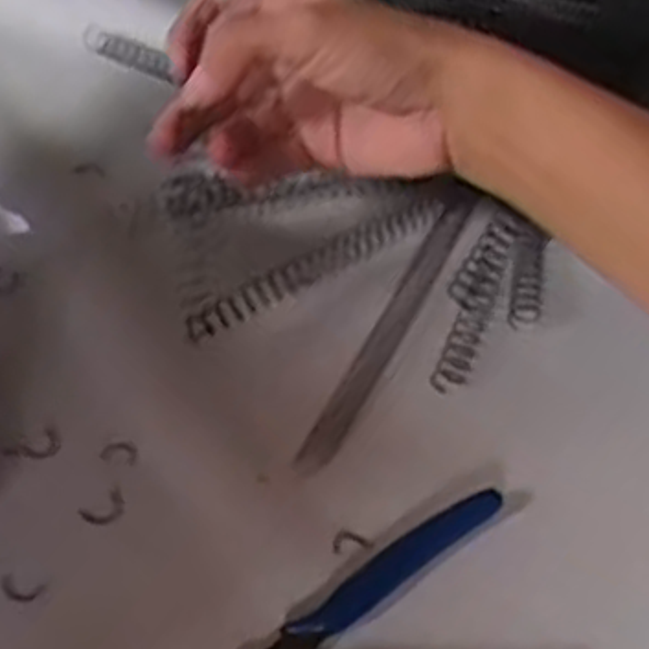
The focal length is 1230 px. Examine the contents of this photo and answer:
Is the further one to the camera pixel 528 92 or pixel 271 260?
pixel 271 260

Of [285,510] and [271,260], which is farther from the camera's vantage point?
[271,260]

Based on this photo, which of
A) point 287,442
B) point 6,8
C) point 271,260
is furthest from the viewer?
point 6,8

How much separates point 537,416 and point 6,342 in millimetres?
219

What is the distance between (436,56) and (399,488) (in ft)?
0.513

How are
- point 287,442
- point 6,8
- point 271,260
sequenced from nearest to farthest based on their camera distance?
point 287,442 → point 271,260 → point 6,8

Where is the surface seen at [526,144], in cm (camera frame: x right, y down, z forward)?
(7.0, -6.2, 43.1)

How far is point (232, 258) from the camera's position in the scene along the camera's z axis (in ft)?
1.797

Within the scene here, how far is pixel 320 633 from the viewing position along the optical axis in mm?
417

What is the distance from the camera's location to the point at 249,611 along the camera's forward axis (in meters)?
0.423

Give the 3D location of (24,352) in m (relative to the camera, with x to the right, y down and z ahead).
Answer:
(-0.123, 0.012, 0.507)

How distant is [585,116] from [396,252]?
133 mm

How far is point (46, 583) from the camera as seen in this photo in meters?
0.434

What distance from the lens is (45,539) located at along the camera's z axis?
0.447 meters

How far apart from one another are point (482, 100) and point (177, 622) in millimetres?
210

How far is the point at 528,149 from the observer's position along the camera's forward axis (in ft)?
1.415

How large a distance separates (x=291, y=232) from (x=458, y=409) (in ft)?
0.399

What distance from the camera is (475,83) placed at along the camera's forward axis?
43.3 cm

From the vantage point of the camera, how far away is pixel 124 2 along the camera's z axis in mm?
638

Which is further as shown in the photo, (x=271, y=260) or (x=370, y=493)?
(x=271, y=260)

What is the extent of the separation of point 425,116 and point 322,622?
7.30 inches

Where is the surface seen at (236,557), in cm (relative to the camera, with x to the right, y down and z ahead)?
(-3.2, 8.4, 43.9)

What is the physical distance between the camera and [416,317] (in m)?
0.503
